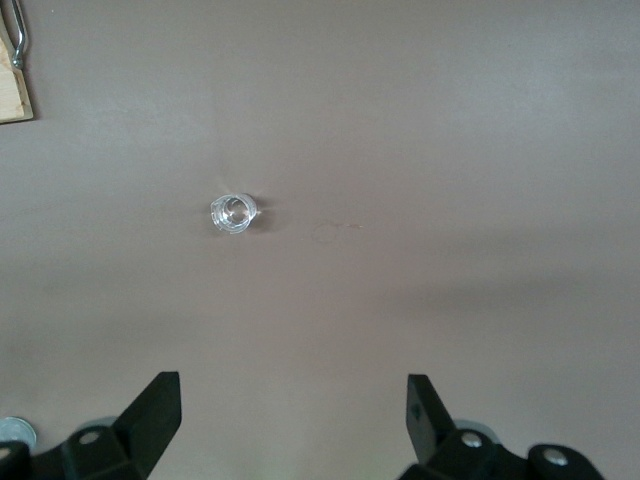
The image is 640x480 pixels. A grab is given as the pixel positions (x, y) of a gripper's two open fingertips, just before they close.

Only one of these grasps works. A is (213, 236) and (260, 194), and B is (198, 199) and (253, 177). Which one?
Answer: A

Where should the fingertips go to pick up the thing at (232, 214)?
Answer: [[224, 185], [242, 240]]

